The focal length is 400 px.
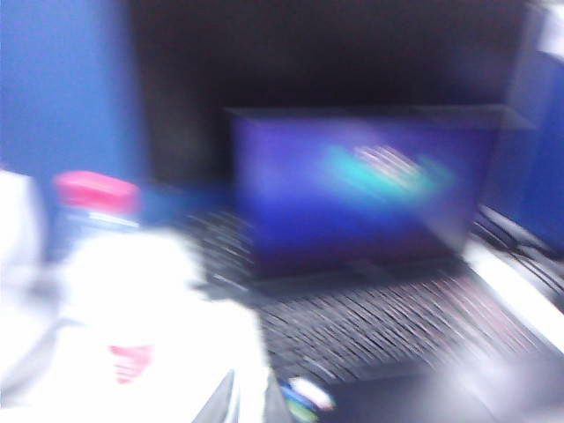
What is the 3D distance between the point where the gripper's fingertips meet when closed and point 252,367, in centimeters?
38.3

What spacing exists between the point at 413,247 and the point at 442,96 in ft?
0.777

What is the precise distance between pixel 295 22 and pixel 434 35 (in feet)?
0.675

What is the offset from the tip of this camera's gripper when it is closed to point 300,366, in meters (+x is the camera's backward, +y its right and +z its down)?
(-0.345, 0.021, 0.131)

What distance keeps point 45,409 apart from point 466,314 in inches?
20.38

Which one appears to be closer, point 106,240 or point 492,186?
point 106,240

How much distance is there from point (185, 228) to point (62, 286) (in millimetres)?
207

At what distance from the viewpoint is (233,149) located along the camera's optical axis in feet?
1.793

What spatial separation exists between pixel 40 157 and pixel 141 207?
6.71 inches

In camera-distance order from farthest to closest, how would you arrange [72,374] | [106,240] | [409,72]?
[409,72] > [72,374] > [106,240]

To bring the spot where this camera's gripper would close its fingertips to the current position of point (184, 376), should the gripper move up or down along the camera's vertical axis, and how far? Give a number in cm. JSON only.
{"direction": "down", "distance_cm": 14.0}

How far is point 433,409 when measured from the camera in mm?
404

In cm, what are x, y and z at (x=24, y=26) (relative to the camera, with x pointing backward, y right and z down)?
(-47.6, -31.6, -22.2)

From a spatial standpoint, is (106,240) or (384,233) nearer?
(106,240)

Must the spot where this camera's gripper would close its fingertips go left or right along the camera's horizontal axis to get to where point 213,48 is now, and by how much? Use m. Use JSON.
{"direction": "left", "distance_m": 0.081}

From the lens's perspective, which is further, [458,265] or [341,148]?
[458,265]

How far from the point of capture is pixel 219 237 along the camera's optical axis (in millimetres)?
594

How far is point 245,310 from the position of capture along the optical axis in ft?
1.738

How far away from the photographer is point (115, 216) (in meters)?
0.337

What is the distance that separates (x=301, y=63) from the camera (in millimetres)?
517

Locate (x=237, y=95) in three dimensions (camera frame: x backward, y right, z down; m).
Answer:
(-0.513, -0.067, -0.150)

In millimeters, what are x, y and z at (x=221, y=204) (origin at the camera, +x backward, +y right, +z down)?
(-723, -123, -14)

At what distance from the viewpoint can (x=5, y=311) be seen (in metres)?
0.502

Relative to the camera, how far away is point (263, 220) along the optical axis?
47.9 centimetres

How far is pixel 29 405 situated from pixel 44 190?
297mm

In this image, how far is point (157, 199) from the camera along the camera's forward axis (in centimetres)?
68.5

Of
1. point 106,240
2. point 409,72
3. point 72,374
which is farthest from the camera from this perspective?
point 409,72
